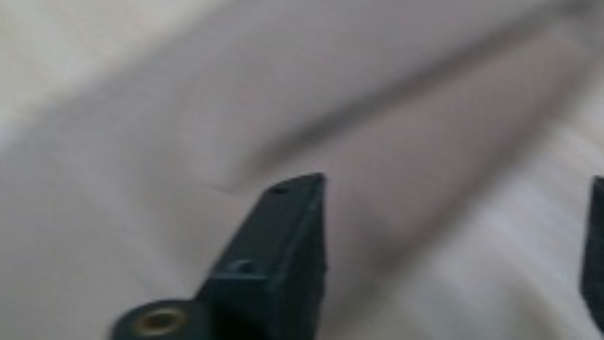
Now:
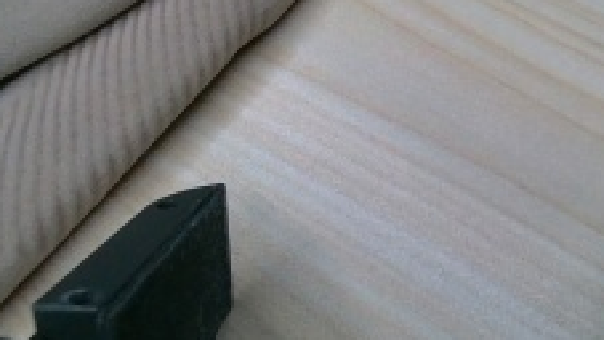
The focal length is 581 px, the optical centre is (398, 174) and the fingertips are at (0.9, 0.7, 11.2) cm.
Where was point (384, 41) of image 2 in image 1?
out of view
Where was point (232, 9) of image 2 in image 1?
[551, 75]
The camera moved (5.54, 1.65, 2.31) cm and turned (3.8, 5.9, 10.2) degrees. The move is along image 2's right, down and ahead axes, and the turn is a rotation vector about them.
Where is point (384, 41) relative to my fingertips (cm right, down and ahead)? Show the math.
In image 1: out of view, so can't triangulate
Depth by eye ≈ 13.5 cm
Right of the camera = (x − centre x) × depth ÷ focal length = (384 − 398) × 13.5 ÷ 581 = -0.3 cm
Down from the camera = (y − centre y) × depth ÷ focal length = (41 − 174) × 13.5 ÷ 581 = -3.1 cm
From the fingertips = (right, down, depth) − fingertips = (-0.3, -3.1, 13.5) − (0.9, 0.7, 11.2) = (-1.2, -3.8, 2.3) cm
Would the fingertips close on that exact spot? no
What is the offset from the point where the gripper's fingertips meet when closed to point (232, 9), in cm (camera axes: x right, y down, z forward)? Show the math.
In image 1: (551, 75)
Lens distortion: small
With the camera's turn undone = (551, 75) rotated by (-3.8, -5.9, -10.2) degrees = (472, 96)
Parallax in x = 472 − 232 = 240 px
Pixels from centre = 472 − 398 = 74 px
Depth = (focal length × move right − pixels from centre × move ahead) ÷ parallax = (581 × 5.54 − 74 × 2.31) ÷ 240 = (3218.74 − 170.94) ÷ 240 = 3047.8 ÷ 240 = 12.7 cm
Right of the camera = (x − centre x) × depth ÷ focal length = (232 − 398) × 12.7 ÷ 581 = -3.6 cm
Down from the camera = (y − centre y) × depth ÷ focal length = (9 − 174) × 12.7 ÷ 581 = -3.6 cm
From the fingertips = (right, down, depth) − fingertips = (-3.6, -3.6, 12.7) − (0.9, 0.7, 11.2) = (-4.5, -4.3, 1.5) cm
Would the fingertips close on that exact spot? no
